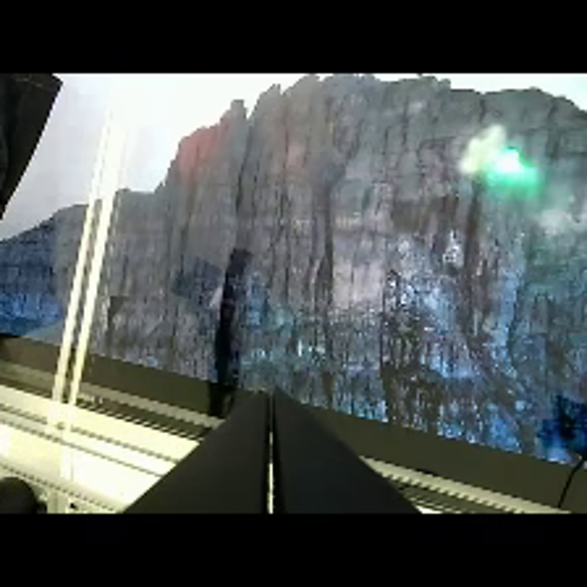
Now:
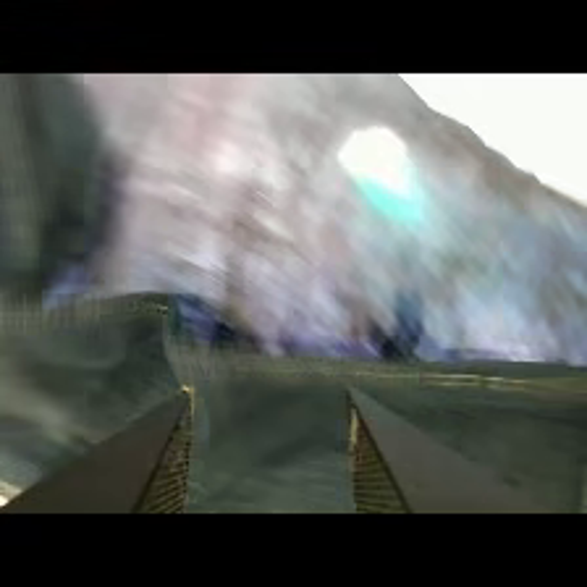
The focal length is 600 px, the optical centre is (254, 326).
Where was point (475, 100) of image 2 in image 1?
out of view
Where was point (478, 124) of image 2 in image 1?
out of view
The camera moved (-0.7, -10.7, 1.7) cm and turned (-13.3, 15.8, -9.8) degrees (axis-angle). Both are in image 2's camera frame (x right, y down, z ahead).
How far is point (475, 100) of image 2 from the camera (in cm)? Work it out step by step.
Same point in image 1: out of view, so can't triangulate
Depth: about 52.0 cm
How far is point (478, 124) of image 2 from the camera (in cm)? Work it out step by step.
Same point in image 1: out of view, so can't triangulate
Depth: about 51.9 cm
